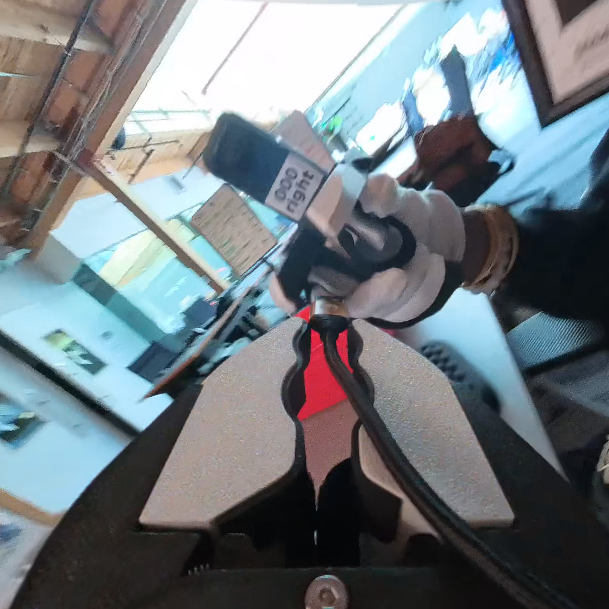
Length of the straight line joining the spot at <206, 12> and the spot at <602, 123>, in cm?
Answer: My estimate is 433.9 cm.
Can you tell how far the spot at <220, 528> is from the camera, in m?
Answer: It's 0.059 m away.
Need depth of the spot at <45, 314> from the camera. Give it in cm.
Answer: The depth is 519.3 cm.
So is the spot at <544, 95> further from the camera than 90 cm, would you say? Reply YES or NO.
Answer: NO
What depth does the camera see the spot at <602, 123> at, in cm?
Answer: I'd say 238.2 cm.
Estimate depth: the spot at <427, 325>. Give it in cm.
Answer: Estimated at 52.4 cm.
